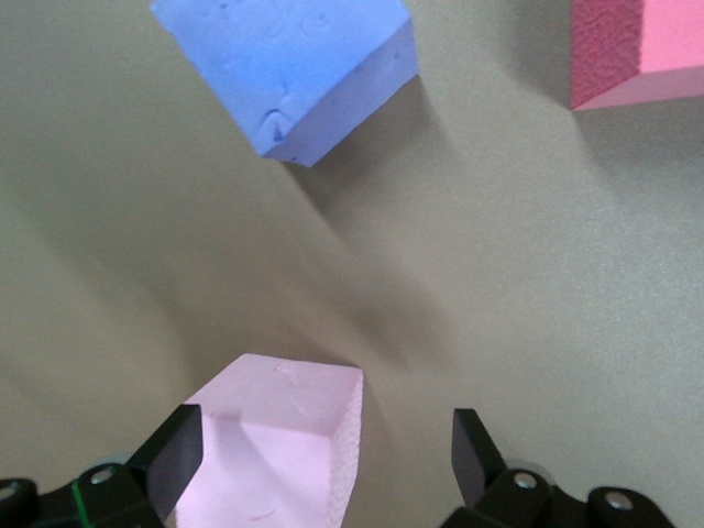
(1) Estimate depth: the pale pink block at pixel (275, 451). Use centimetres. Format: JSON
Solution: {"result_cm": 15.4}
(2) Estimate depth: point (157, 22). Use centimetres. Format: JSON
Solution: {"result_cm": 19.5}
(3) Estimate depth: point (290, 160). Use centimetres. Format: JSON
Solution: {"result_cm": 16.3}
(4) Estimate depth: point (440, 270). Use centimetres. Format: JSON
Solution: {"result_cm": 19.1}
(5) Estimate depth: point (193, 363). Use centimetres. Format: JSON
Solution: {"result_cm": 22.4}
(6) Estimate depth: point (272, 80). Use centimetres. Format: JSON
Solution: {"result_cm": 13.1}
